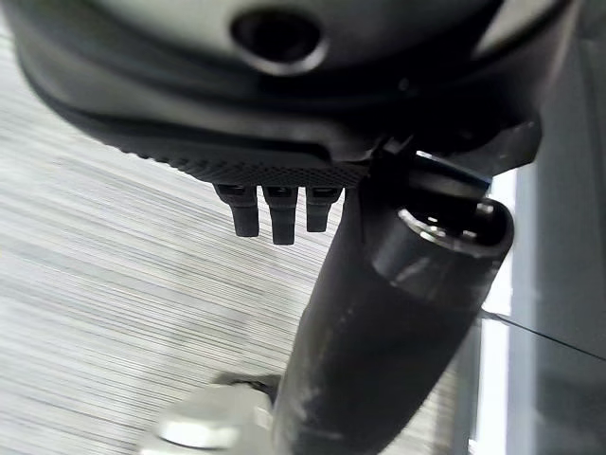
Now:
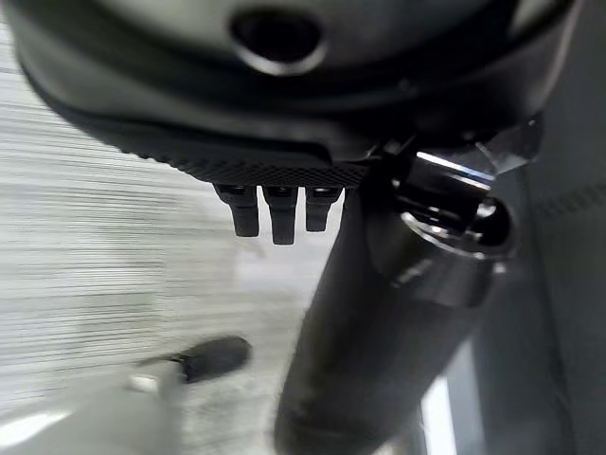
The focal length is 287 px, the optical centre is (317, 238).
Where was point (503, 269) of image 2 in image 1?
on the gripper
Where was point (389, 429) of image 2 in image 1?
on the gripper
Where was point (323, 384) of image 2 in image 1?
on the gripper
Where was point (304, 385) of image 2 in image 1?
on the gripper
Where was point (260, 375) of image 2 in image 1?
hidden
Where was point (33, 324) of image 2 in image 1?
[145, 294]
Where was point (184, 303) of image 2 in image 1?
[259, 324]
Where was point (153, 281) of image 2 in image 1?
[244, 294]
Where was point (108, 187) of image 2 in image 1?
hidden
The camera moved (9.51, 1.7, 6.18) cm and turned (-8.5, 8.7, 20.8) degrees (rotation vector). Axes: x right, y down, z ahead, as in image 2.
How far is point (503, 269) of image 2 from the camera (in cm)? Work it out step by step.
Match in image 1: it moves with the camera, so can't triangulate
Depth ≈ 5.9 cm
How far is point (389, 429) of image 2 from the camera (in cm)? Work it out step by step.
Match in image 1: it moves with the camera, so can't triangulate
Depth ≈ 8.1 cm
